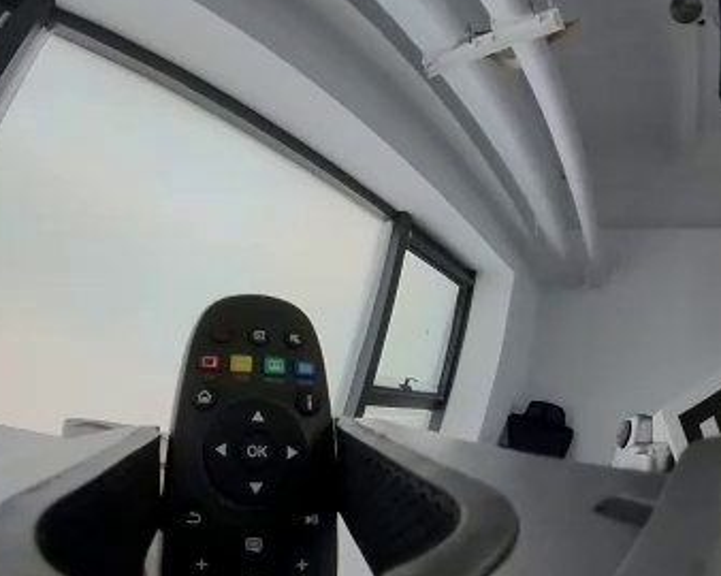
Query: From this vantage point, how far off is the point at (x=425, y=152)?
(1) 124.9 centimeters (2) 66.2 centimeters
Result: (1)
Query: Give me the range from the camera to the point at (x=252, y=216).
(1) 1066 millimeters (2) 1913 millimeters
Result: (1)
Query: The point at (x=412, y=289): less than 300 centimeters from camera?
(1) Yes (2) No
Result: (1)
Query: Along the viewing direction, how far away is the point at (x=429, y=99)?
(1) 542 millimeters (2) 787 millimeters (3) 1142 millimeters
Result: (3)
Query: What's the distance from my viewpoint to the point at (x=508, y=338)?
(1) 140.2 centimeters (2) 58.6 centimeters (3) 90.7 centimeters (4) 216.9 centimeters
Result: (4)
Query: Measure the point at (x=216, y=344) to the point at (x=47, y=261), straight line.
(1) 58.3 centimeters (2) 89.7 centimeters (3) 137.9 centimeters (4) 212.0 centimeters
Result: (2)
